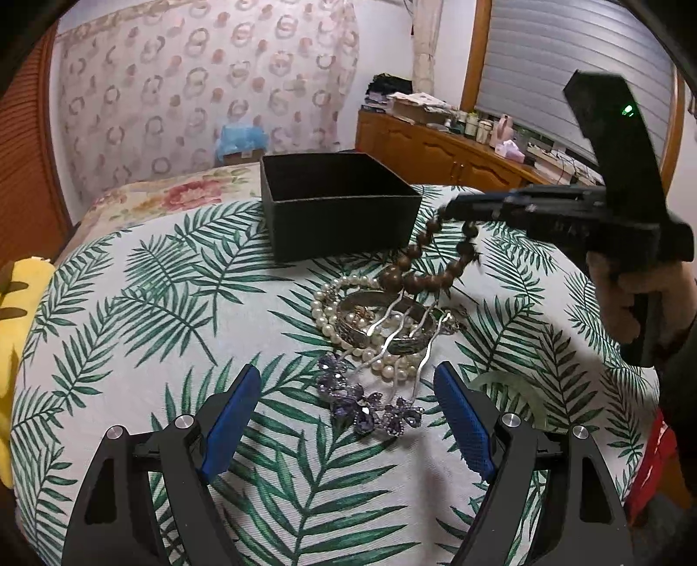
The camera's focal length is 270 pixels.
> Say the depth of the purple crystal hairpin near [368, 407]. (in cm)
12.6
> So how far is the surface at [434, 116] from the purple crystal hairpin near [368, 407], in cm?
186.6
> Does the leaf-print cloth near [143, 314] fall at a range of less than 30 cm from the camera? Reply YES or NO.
YES
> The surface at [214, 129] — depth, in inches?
58.7
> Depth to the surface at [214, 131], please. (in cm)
150.1
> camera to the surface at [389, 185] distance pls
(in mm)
262
